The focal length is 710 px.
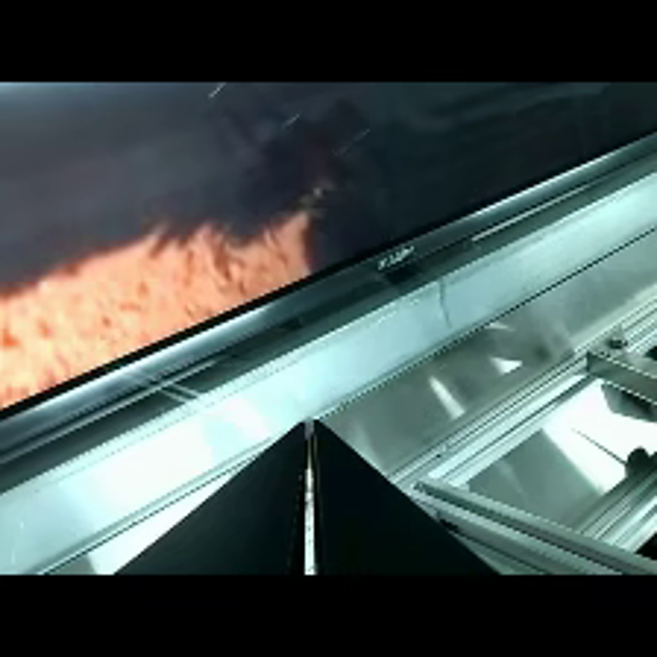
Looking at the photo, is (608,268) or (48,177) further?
(608,268)

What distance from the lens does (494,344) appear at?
1.440 feet

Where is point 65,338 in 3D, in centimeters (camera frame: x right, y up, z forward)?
(-10.5, 0.0, 30.9)

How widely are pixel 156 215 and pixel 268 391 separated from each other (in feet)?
0.330

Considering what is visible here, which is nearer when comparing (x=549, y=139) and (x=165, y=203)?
(x=165, y=203)

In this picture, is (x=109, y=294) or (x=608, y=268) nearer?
(x=109, y=294)

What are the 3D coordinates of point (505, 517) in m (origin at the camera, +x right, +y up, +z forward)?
(0.096, -0.085, 0.337)

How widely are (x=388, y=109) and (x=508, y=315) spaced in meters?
0.149

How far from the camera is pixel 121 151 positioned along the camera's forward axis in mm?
312

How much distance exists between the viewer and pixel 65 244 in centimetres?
30.5

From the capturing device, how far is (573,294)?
1.572 ft

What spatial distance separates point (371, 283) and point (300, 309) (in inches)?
1.86

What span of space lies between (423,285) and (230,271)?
0.118m

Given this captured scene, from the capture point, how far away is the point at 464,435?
0.418 m

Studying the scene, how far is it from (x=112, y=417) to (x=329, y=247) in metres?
0.145

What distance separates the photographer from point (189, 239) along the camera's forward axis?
335 mm

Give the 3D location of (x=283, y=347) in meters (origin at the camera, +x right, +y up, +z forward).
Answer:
(-0.012, -0.004, 0.365)

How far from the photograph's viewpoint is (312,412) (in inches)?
14.46

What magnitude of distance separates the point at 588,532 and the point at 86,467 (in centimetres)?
36.2

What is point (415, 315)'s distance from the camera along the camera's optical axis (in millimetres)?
400

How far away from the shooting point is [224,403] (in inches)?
13.38
